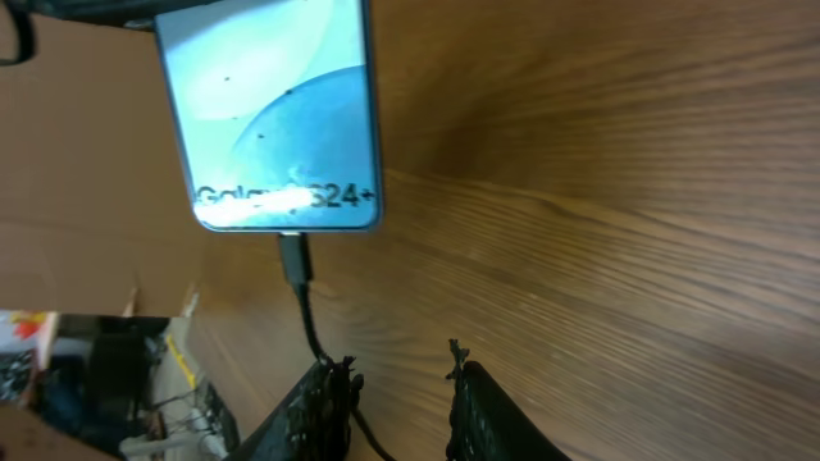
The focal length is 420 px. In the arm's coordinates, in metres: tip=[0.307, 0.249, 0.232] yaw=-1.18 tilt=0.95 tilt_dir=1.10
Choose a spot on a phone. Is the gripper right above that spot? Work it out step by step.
Phone: pixel (269, 58)
Going straight down, the gripper lands at: (659, 348)
Gap right in the image ≈ -0.046 m
Gap up in the image ≈ 0.098 m
Image right, in the arm's axes = (cos(yaw), sin(yaw)) = (cos(-1.18), sin(-1.18)) = (0.381, -0.925)
Image up, in the arm's axes = (-sin(yaw), cos(yaw)) = (0.925, 0.381)
Move = gap right × image right + gap up × image up = -0.046 × (0.381, -0.925) + 0.098 × (0.925, 0.381) = (0.073, 0.080) m
New position = tip + move = (0.307, 0.249) + (0.073, 0.080) = (0.380, 0.329) m
Distance to move = √(0.073² + 0.080²) = 0.108 m
Lined up (within 0.02 m)? 0.108 ≥ 0.02, so no
